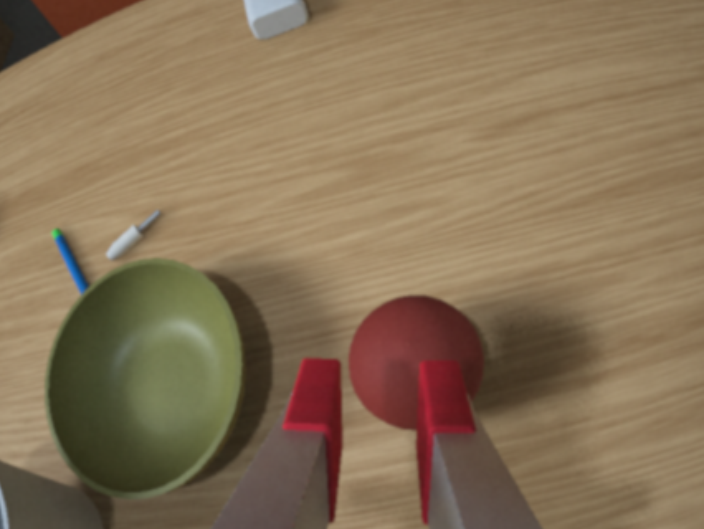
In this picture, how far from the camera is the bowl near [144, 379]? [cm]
roughly 28.2 cm

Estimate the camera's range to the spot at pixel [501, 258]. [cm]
roughly 26.5 cm

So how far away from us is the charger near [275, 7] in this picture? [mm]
roughly 349 mm

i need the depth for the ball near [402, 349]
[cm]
roughly 20.1 cm

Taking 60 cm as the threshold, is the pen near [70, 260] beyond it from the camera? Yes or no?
no

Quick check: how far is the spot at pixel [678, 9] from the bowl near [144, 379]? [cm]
roughly 41.2 cm

